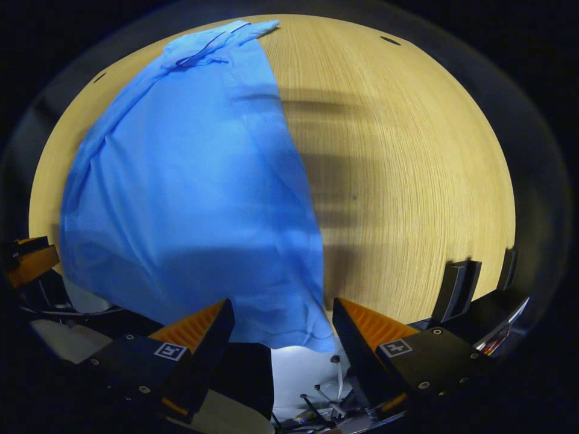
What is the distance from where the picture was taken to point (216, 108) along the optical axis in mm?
148

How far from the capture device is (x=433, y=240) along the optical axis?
0.147 metres

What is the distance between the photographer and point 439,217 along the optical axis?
0.489 ft

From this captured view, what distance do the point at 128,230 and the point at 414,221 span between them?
268 millimetres

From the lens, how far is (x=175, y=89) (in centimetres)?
15.0

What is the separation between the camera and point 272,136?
0.487 ft

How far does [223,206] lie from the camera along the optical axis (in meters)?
0.144

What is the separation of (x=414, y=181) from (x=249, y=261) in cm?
16.5

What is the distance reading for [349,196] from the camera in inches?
5.86

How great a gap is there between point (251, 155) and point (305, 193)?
55 mm

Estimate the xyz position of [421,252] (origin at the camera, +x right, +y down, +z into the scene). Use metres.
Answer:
(0.122, 0.036, 0.146)

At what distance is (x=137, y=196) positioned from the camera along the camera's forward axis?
0.468 feet

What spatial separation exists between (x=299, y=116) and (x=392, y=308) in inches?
8.57

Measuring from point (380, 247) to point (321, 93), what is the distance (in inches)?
6.90

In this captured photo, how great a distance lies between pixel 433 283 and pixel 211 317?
201 millimetres

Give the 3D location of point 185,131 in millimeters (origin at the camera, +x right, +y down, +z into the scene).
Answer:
(-95, -92, 145)

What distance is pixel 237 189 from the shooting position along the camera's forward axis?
144 mm

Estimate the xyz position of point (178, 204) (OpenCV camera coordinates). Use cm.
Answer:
(-9.3, -1.3, 14.4)
